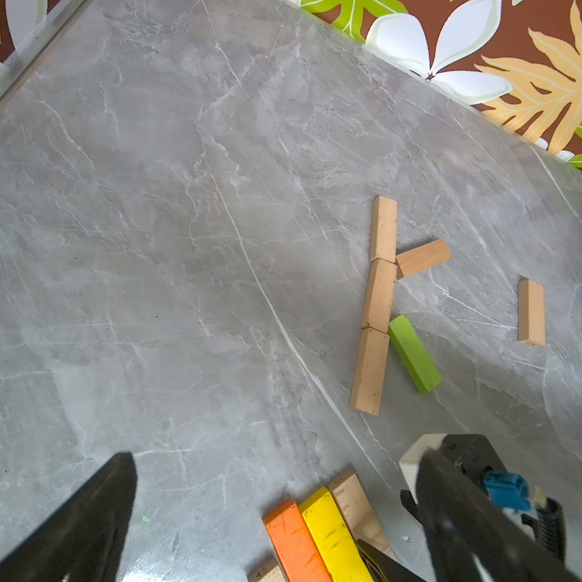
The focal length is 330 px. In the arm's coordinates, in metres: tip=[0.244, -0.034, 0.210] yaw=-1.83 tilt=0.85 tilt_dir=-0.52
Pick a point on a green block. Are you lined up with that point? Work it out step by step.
Green block: at (414, 352)
Spot straight below the gripper: (206, 433)
Error right in the picture ~ 0.207 m
Error up in the picture ~ 0.070 m
Picture right, in the arm's axes = (cos(yaw), sin(yaw)) = (cos(-1.83), sin(-1.83)) = (-0.256, -0.967)
Picture up, in the arm's axes = (-sin(yaw), cos(yaw)) = (0.967, -0.256)
Move = error right * picture right + error up * picture up = 0.207 * (-0.256, -0.967) + 0.070 * (0.967, -0.256) = (0.015, -0.218) m
Target = tip + move = (0.244, -0.034) + (0.015, -0.218) = (0.259, -0.252) m
Distance to move = sqrt(0.015**2 + (-0.218)**2) = 0.219 m
Lined up (within 0.02 m)? 0.219 >= 0.02, so no
